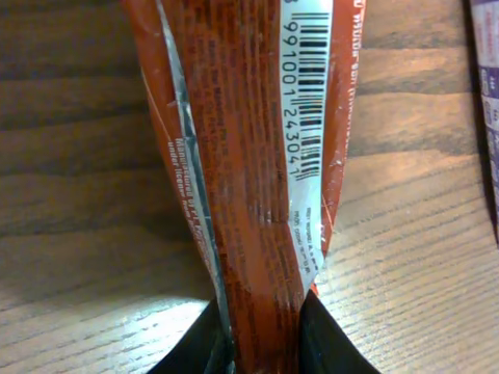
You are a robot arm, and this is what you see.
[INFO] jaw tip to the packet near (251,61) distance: 6.6 centimeters
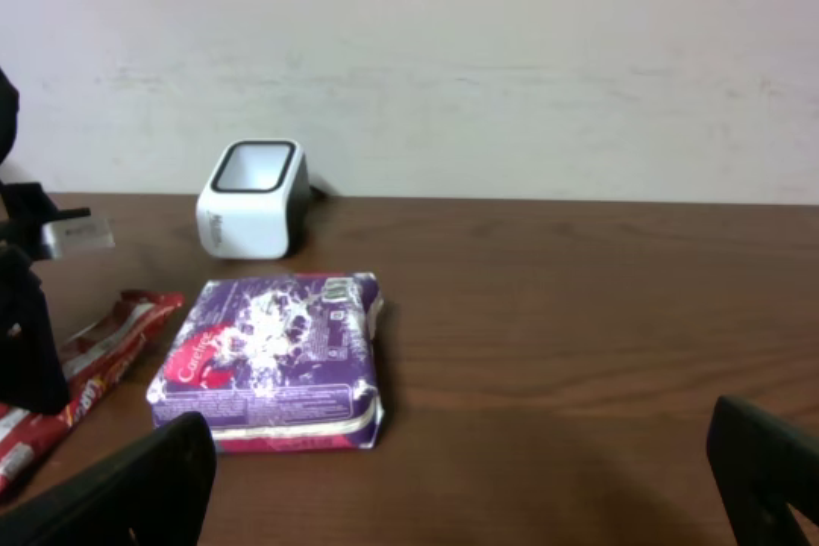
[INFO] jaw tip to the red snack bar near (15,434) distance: 30.5 centimeters
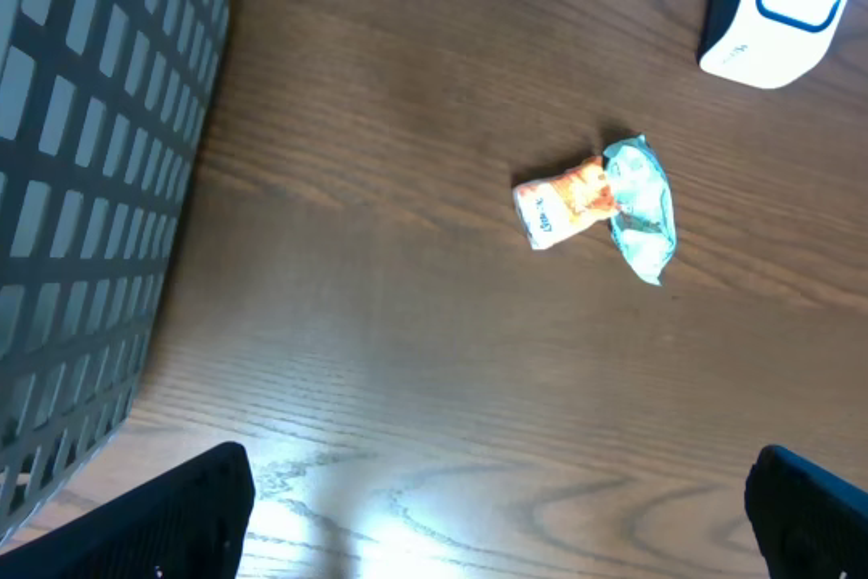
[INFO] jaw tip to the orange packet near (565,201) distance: 32.5 centimeters
